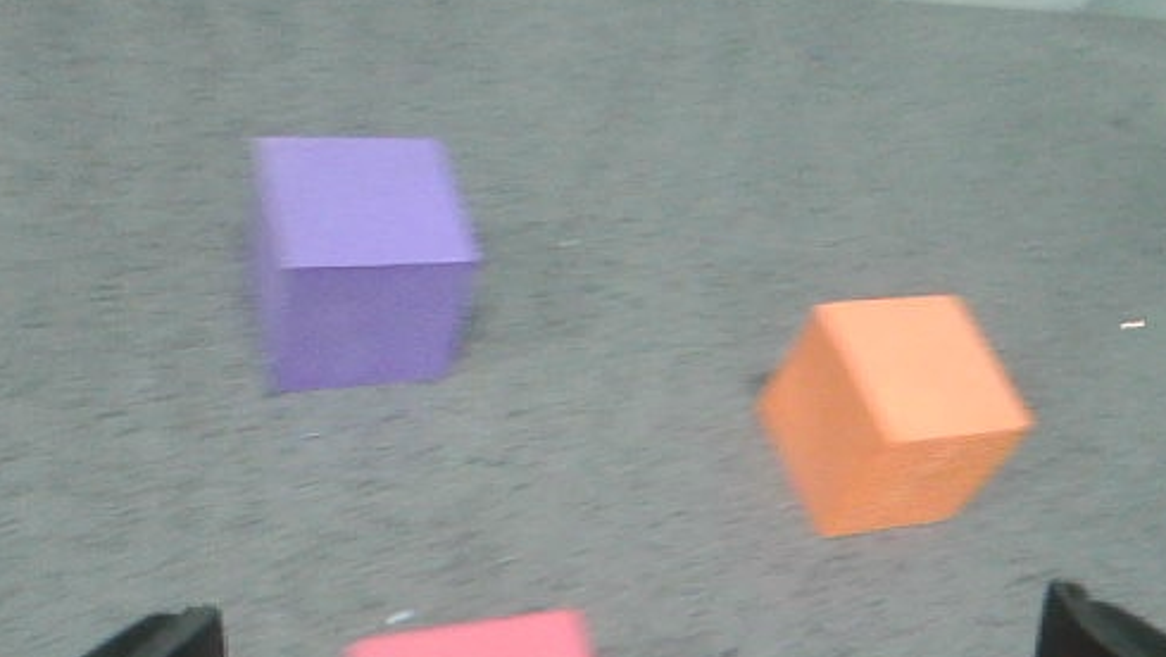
If this shot were printed on clear film and looked at from the back, would the orange cube at (x=891, y=410) appear on the left or right of the purple cube at (x=367, y=260)?
A. right
B. left
Answer:
B.
If someone pokes the right side of the orange cube at (x=891, y=410) from the camera's perspective, does it slide closer or farther with respect to the purple cube at (x=367, y=260)?
A. closer
B. farther
Answer:
A.
